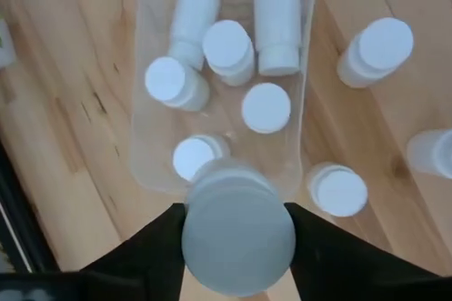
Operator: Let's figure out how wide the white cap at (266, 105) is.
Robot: 36 mm.
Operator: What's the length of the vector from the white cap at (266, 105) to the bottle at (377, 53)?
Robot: 85 mm.
